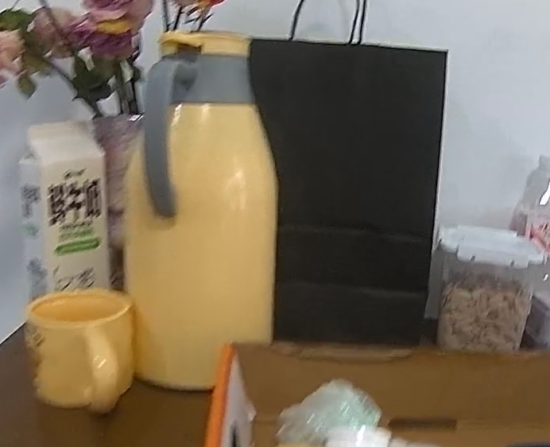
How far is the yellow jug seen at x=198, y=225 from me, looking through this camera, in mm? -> 490 mm
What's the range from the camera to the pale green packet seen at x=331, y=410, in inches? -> 14.8 in
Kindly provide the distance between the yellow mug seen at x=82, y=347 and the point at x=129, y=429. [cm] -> 7.5 cm
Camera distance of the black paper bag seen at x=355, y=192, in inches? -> 24.5 in
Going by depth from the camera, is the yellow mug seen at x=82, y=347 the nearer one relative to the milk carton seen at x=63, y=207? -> Yes
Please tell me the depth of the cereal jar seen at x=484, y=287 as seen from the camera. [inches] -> 23.9 in
